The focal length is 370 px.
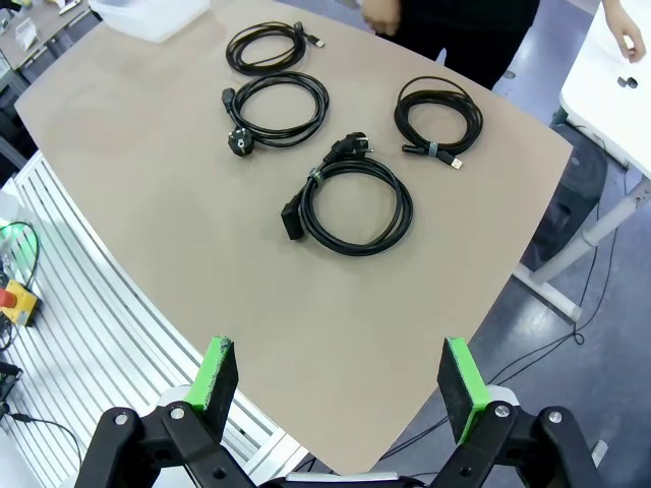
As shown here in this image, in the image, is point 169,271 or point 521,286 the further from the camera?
point 521,286

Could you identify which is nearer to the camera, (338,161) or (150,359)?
(338,161)

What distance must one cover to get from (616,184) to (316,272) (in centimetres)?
177.5

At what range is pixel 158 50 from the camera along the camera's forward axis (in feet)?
2.21

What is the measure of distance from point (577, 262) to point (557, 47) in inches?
61.38

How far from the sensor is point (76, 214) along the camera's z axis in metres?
0.71

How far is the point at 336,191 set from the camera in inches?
19.58

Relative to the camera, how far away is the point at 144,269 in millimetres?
480

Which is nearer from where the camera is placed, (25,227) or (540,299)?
(25,227)

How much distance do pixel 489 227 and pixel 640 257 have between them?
4.948 ft

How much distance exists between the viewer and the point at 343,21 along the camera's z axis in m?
2.01

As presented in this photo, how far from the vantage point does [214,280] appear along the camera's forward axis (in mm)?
466

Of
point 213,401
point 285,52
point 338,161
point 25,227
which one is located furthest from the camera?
point 25,227

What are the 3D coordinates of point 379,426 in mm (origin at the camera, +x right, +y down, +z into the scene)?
(60, 199, 386)

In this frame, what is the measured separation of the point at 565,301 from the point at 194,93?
1.43 metres

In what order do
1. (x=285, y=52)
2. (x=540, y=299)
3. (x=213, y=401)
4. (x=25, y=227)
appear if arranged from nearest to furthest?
1. (x=213, y=401)
2. (x=285, y=52)
3. (x=25, y=227)
4. (x=540, y=299)

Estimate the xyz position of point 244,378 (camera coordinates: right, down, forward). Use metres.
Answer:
(-0.099, 0.152, 0.417)

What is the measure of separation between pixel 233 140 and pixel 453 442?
1197mm

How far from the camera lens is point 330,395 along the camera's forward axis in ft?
1.32

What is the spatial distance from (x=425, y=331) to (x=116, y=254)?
0.45m

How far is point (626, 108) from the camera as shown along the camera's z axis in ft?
1.72

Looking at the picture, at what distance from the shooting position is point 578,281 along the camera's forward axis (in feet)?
4.23

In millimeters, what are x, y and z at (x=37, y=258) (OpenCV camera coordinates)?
(-684, 15, 677)
